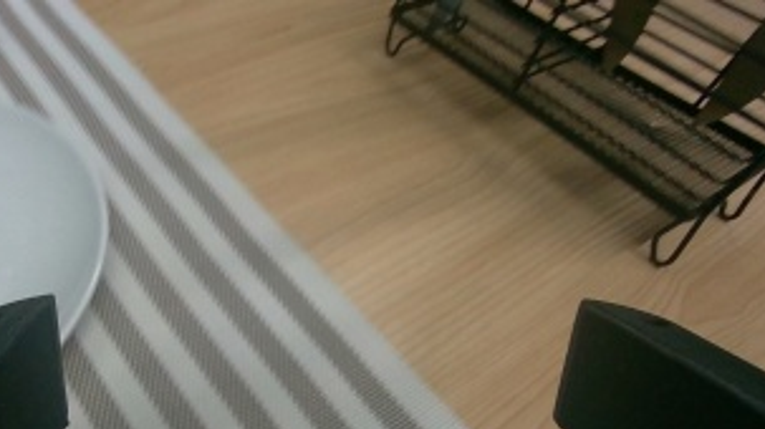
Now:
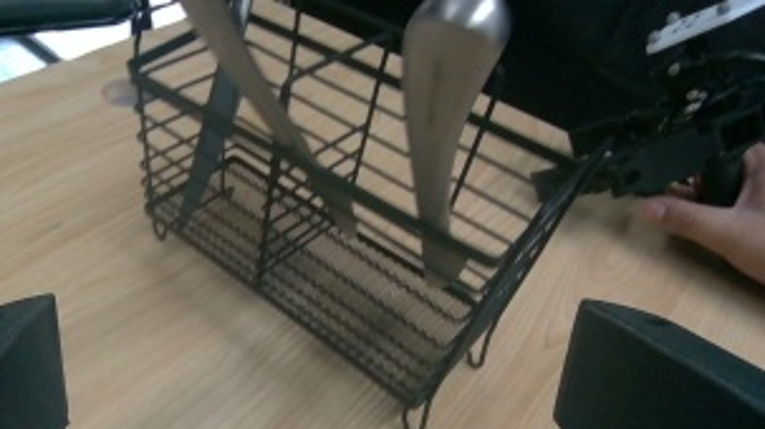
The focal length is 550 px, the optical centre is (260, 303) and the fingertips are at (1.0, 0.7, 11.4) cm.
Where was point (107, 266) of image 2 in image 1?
[337, 69]
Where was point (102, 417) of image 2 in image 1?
[340, 190]
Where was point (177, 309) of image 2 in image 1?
[410, 115]
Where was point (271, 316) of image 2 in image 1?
[510, 136]
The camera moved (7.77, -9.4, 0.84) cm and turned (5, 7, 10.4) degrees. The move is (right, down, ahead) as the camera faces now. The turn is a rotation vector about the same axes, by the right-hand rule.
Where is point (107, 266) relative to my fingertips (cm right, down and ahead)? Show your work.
In image 1: (337, 69)
Lens distortion: small
Corrected for the turn = (337, 69) rotated by (-5, -7, -10.4) degrees = (231, 121)
Shift in y = 121 − 266 = -145 px
Pixels from centre = 121 − 303 = -182 px
Depth = (focal length × move down − pixels from centre × move ahead) / shift = (550 × (-9.4) − (-182) × 0.84) / (-145) = (-5170 − (-152.88)) / (-145) = -5017.12 / (-145) = 34.6 cm
Right of the camera = (x − centre x) × depth / focal length = (107 − 260) × 34.6 / 550 = -9.6 cm
Down from the camera = (y − centre y) × depth / focal length = (266 − 303) × 34.6 / 550 = -2.3 cm
From the fingertips = (right, down, depth) − fingertips = (-9.6, -2.3, 34.6) − (1.0, 0.7, 11.4) = (-10.6, -3.0, 23.2) cm
Between the fingers? no
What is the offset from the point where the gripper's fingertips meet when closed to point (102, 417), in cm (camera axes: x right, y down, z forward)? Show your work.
In image 1: (340, 190)
Lens distortion: small
Corrected for the turn = (340, 190) rotated by (-5, -7, -10.4) degrees = (255, 234)
Shift in y = 234 − 417 = -183 px
Pixels from centre = 234 − 303 = -69 px
Depth = (focal length × move down − pixels from centre × move ahead) / shift = (550 × (-9.4) − (-69) × 0.84) / (-183) = (-5170 − (-57.96)) / (-183) = -5112.04 / (-183) = 27.9 cm
Right of the camera = (x − centre x) × depth / focal length = (102 − 260) × 27.9 / 550 = -8.0 cm
Down from the camera = (y − centre y) × depth / focal length = (417 − 303) × 27.9 / 550 = 5.8 cm
From the fingertips = (right, down, depth) − fingertips = (-8.0, 5.8, 27.9) − (1.0, 0.7, 11.4) = (-9.0, 5.1, 16.5) cm
Between the fingers? no
